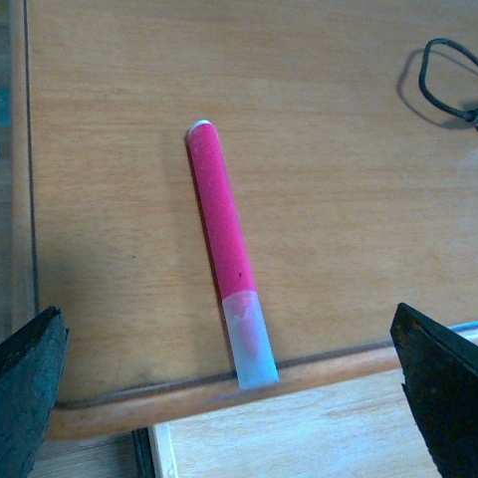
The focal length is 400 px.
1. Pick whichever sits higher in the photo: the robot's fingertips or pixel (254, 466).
the robot's fingertips
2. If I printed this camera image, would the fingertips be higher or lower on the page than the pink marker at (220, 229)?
lower
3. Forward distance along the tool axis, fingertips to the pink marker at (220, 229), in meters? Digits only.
0.077
